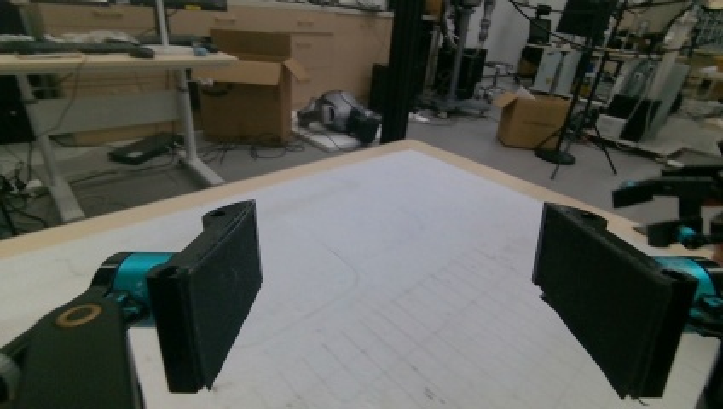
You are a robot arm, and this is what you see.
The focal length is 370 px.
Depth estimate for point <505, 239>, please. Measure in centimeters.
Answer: 44.5 centimeters
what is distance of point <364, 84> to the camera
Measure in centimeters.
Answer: 342.1 centimeters
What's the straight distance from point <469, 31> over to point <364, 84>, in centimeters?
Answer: 141.4 centimeters
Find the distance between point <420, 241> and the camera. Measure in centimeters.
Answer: 42.6 centimeters
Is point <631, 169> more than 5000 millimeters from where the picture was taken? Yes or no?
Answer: No
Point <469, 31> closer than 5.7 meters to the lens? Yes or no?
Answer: Yes
